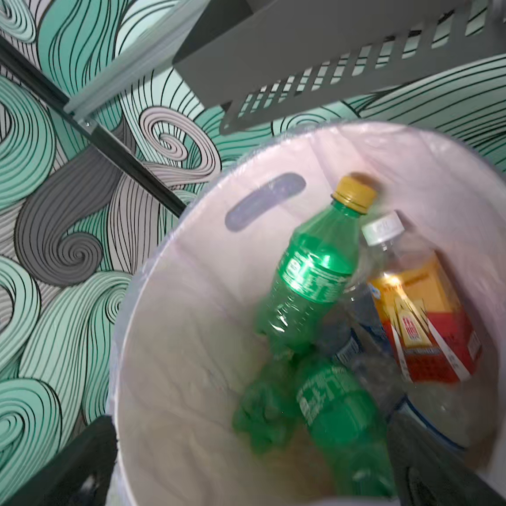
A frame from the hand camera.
The lateral offset of the orange-red labelled bottle at pixel (420, 321) from the gripper fingertips is one hundred thirty-eight millimetres right.
The distance separating the green bottle at pixel (314, 271) from the fingertips is one hundred sixty-five millimetres.
